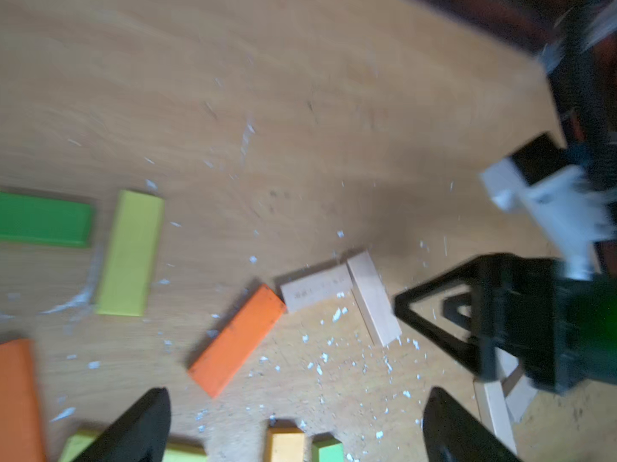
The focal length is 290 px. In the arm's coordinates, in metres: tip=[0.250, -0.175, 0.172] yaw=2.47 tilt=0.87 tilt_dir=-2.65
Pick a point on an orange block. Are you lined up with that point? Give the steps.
Orange block: at (237, 338)
Going straight down, the gripper lands at: (209, 365)
Gap right in the image ≈ 0.021 m
Gap up in the image ≈ 0.019 m
Image right, in the arm's axes = (cos(yaw), sin(yaw)) = (cos(2.47), sin(2.47)) = (-0.783, 0.622)
Image up, in the arm's axes = (-sin(yaw), cos(yaw)) = (-0.622, -0.783)
Move = gap right · image right + gap up · image up = 0.021 · (-0.783, 0.622) + 0.019 · (-0.622, -0.783) = (-0.028, -0.002) m
Goal = tip + move = (0.250, -0.175) + (-0.028, -0.002) = (0.222, -0.177) m
Distance to move = √((-0.028)² + (-0.002)²) = 0.028 m
Lined up (within 0.02 m)? 0.028 ≥ 0.02, so no
